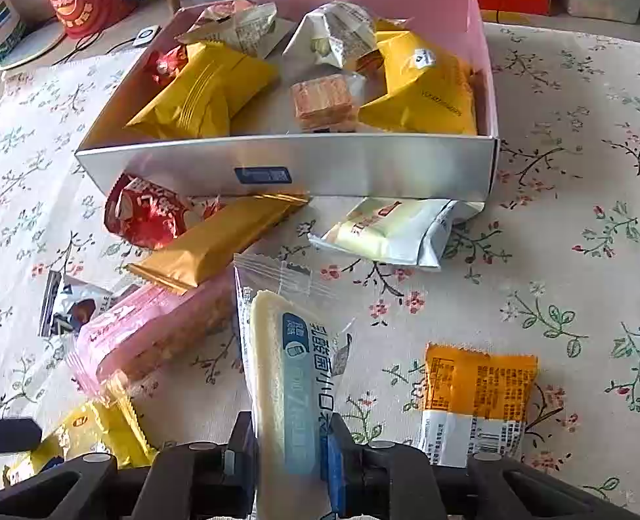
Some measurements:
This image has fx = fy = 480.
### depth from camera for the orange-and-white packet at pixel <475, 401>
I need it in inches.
7 in

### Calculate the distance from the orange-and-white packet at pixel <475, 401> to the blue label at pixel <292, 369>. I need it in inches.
4 in

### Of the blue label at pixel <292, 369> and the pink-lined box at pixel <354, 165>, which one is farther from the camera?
the pink-lined box

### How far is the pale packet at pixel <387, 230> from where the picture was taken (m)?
0.22 m

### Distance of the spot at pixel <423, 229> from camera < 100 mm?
no

